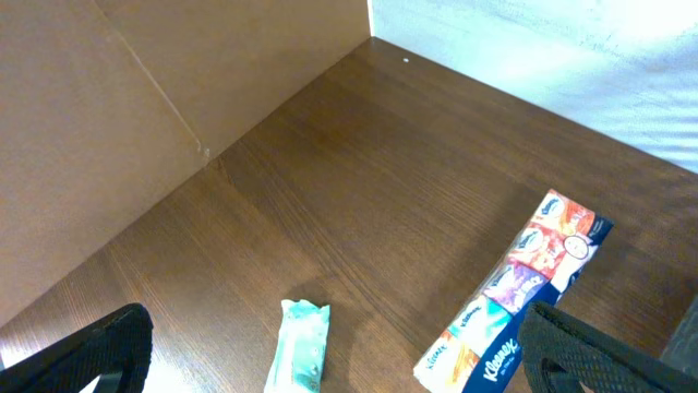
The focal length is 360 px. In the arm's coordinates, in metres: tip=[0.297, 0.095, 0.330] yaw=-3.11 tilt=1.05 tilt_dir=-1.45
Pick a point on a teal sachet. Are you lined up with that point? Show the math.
Teal sachet: at (299, 348)
Where the gripper would land if lowered vertically: below the image
Error right in the image ≈ -0.098 m
Error up in the image ≈ 0.051 m
Image right, in the arm's axes = (cos(yaw), sin(yaw)) = (cos(-3.11), sin(-3.11)) = (-1.000, -0.032)
Image up, in the arm's axes = (-sin(yaw), cos(yaw)) = (0.032, -1.000)
Move = error right · image right + error up · image up = -0.098 · (-1.000, -0.032) + 0.051 · (0.032, -1.000) = (0.100, -0.048) m
Goal = tip + move = (0.297, 0.095) + (0.100, -0.048) = (0.397, 0.047) m
Length of the move = √(0.100² + (-0.048)²) = 0.111 m
Lined up (within 0.02 m)? 0.111 ≥ 0.02, so no
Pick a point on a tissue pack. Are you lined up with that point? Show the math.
Tissue pack: at (524, 295)
Where the gripper would land if lowered vertically: below the image
Error right in the image ≈ 0.138 m
Error up in the image ≈ 0.092 m
Image right, in the arm's axes = (cos(yaw), sin(yaw)) = (cos(-3.11), sin(-3.11)) = (-1.000, -0.032)
Image up, in the arm's axes = (-sin(yaw), cos(yaw)) = (0.032, -1.000)
Move = error right · image right + error up · image up = 0.138 · (-1.000, -0.032) + 0.092 · (0.032, -1.000) = (-0.135, -0.096) m
Goal = tip + move = (0.297, 0.095) + (-0.135, -0.096) = (0.162, -0.001) m
Length of the move = √((-0.135)² + (-0.096)²) = 0.166 m
Lined up (within 0.02 m)? 0.166 ≥ 0.02, so no
